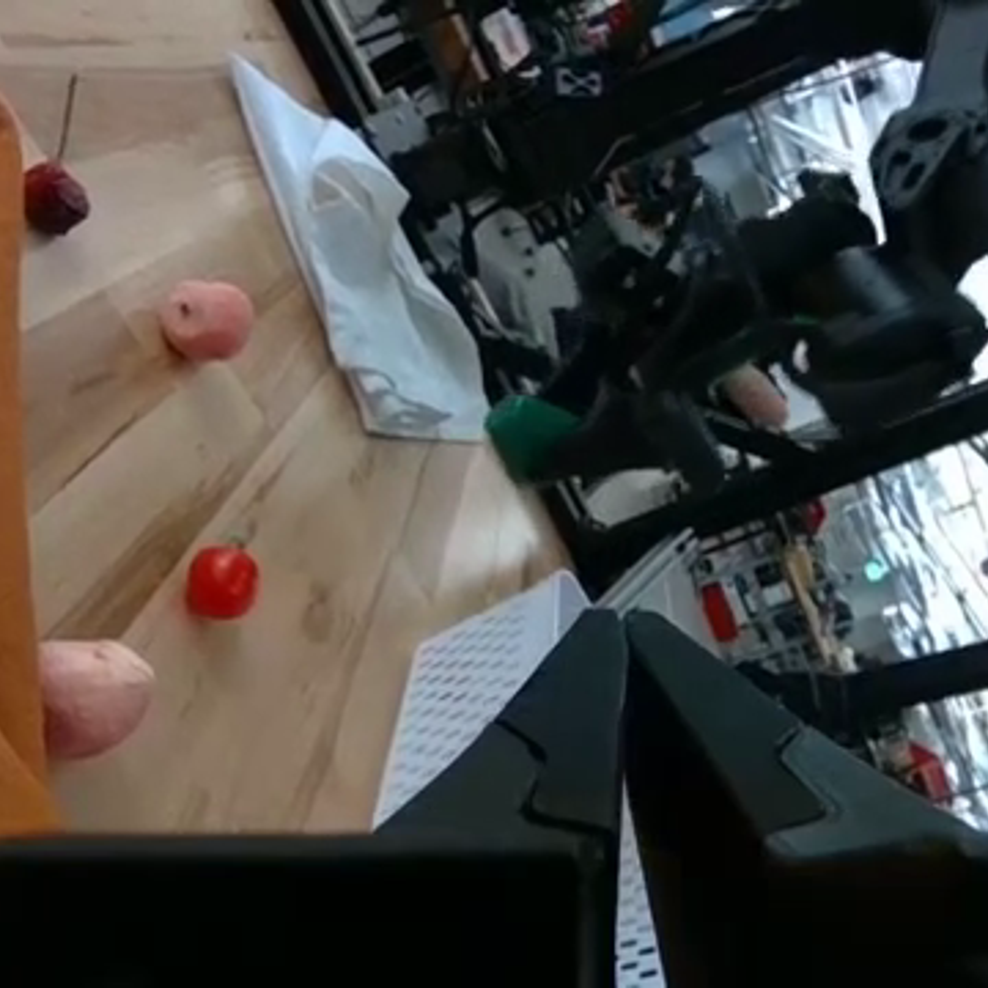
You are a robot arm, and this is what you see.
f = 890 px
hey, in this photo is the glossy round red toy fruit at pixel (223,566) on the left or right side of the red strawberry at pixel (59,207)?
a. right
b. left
a. right
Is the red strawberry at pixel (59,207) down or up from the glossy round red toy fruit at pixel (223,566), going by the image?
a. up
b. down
a. up
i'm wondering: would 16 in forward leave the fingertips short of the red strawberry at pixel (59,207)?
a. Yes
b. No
b. No
